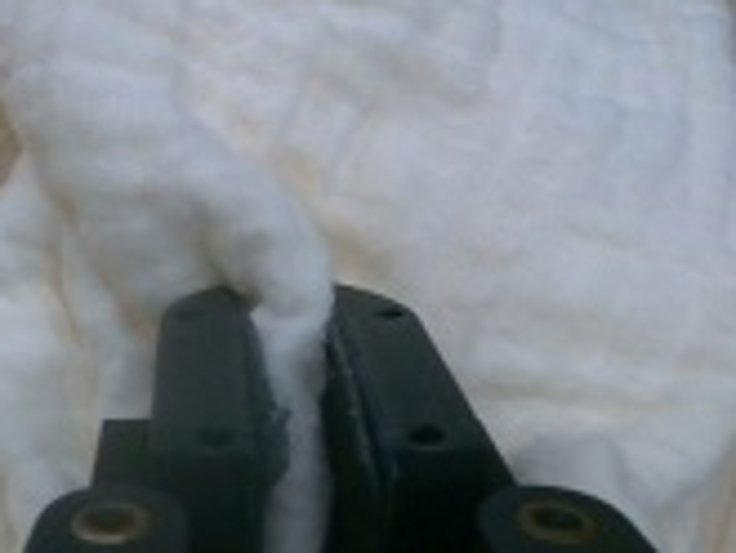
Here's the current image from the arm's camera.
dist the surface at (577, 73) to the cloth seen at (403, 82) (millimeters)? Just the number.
24
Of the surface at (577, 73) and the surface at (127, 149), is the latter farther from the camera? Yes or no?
no
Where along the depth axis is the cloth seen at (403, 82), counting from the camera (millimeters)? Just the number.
113
